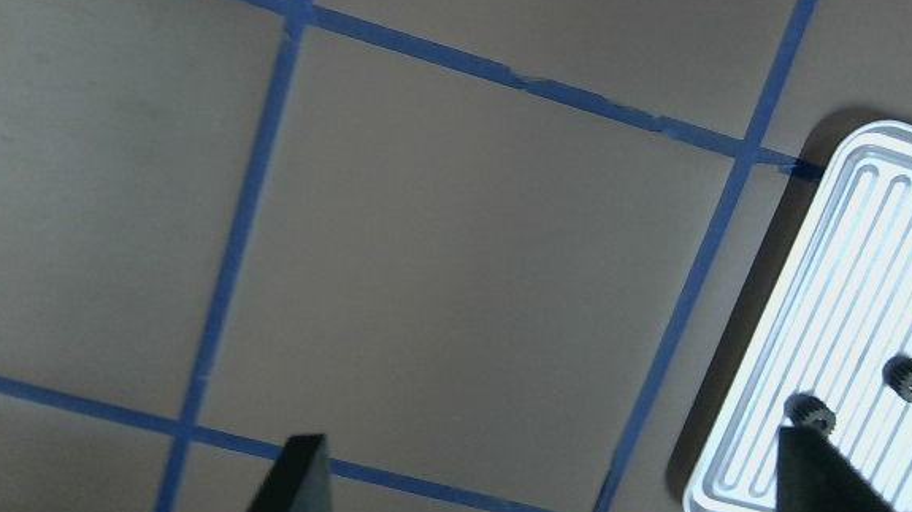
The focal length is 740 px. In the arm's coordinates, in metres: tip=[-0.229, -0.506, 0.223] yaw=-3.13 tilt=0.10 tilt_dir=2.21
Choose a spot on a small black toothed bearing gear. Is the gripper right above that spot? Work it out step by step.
Small black toothed bearing gear: pixel (908, 378)
Spot straight below the gripper: (490, 207)
Offset right in the image: about 0.233 m
Offset up in the image: about -0.107 m
Image right, in the arm's axes = (cos(yaw), sin(yaw)) = (cos(-3.13), sin(-3.13)) = (-1.000, -0.012)
Image up, in the arm's axes = (-sin(yaw), cos(yaw)) = (0.012, -1.000)
Move = offset right * image right + offset up * image up = 0.233 * (-1.000, -0.012) + (-0.107) * (0.012, -1.000) = (-0.234, 0.104) m
Goal = tip + move = (-0.229, -0.506) + (-0.234, 0.104) = (-0.463, -0.402) m
Distance to move = sqrt((-0.234)^2 + 0.104^2) = 0.256 m
Lined up (within 0.02 m)? 0.256 >= 0.02, so no
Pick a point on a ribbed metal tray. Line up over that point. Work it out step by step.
Ribbed metal tray: pixel (890, 271)
Spot straight below the gripper: (490, 207)
Offset right in the image: about 0.222 m
Offset up in the image: about -0.046 m
Image right, in the arm's axes = (cos(yaw), sin(yaw)) = (cos(-3.13), sin(-3.13)) = (-1.000, -0.012)
Image up, in the arm's axes = (-sin(yaw), cos(yaw)) = (0.012, -1.000)
Move = offset right * image right + offset up * image up = 0.222 * (-1.000, -0.012) + (-0.046) * (0.012, -1.000) = (-0.223, 0.043) m
Goal = tip + move = (-0.229, -0.506) + (-0.223, 0.043) = (-0.452, -0.463) m
Distance to move = sqrt((-0.223)^2 + 0.043^2) = 0.227 m
Lined up before moving (within 0.02 m)? 0.227 >= 0.02, so no
